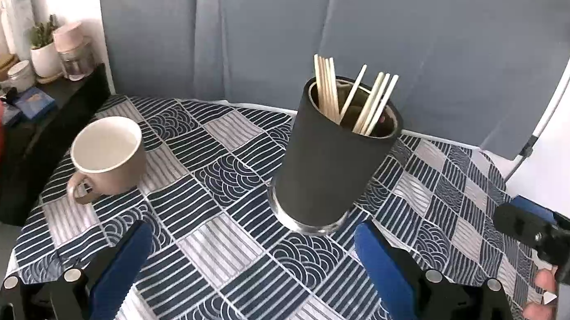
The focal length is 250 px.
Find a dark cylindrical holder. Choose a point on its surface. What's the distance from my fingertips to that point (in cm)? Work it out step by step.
Where the fingertips would meet: at (251, 217), depth ≈ 13.1 cm
Dark cylindrical holder: at (329, 164), depth ≈ 22.8 cm
Ahead = object depth - fingertip depth = 22.8 - 13.1 = 9.7 cm
Right of the fingertips ≈ 7.2 cm
Down from the fingertips ≈ -2.3 cm
Distance = sqrt(ahead^2 + right^2 + down^2) = sqrt(9.7^2 + 7.2^2 + (-2.3)^2) = 12.3 cm
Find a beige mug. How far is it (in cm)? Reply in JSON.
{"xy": [109, 153], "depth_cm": 30.4}
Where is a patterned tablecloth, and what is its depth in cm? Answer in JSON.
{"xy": [220, 254], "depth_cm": 27.2}
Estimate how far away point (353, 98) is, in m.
0.274
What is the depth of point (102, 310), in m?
0.060
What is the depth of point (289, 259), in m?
0.277
